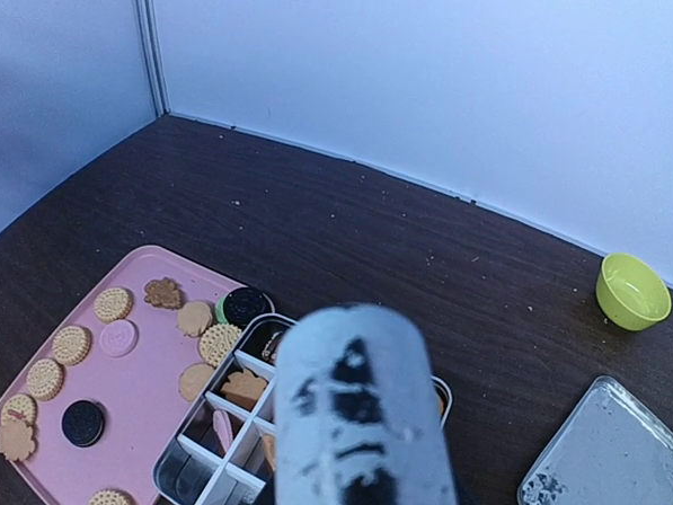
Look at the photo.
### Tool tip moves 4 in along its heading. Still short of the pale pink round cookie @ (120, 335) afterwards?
yes

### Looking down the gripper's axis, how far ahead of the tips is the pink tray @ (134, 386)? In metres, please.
0.181 m

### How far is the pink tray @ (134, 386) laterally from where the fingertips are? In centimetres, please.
left by 22.1 cm

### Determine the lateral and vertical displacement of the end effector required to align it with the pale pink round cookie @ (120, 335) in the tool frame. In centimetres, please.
left by 25.8 cm, down by 11.9 cm

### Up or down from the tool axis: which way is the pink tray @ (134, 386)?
down

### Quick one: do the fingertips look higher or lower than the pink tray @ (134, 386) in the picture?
lower

